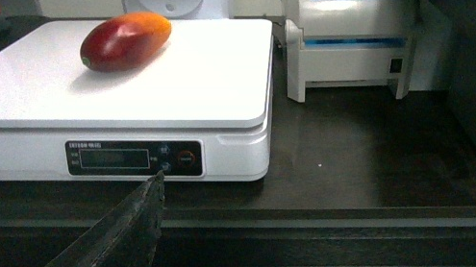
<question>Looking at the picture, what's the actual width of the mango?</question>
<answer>Looks like 0.063 meters.</answer>
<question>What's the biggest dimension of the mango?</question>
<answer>Roughly 0.109 meters at its longest.</answer>
